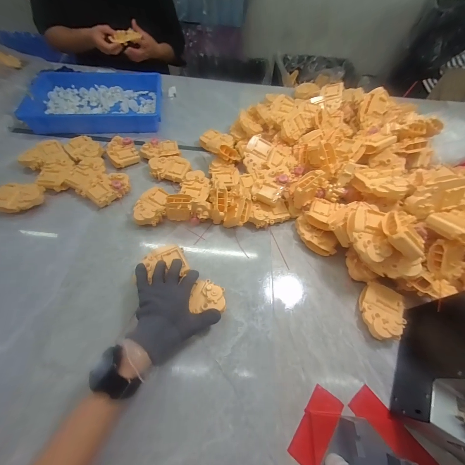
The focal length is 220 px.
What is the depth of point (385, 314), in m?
0.394
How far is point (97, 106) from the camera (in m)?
0.682
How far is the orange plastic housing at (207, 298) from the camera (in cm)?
39.8
